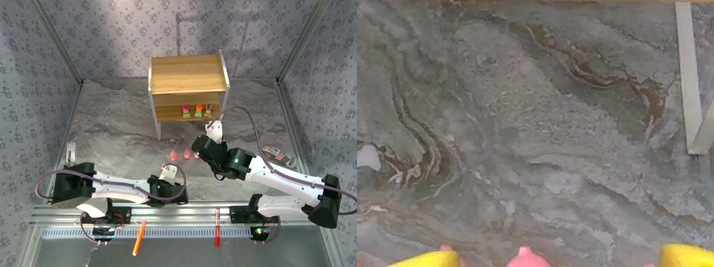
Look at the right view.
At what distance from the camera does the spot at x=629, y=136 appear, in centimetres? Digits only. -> 34.1
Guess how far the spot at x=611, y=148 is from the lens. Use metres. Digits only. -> 0.339
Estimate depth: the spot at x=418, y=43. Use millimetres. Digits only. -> 387
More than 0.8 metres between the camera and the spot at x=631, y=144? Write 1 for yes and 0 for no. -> 0
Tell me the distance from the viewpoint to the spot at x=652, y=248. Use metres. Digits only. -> 0.309
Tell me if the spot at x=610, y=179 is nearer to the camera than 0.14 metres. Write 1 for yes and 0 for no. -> 0
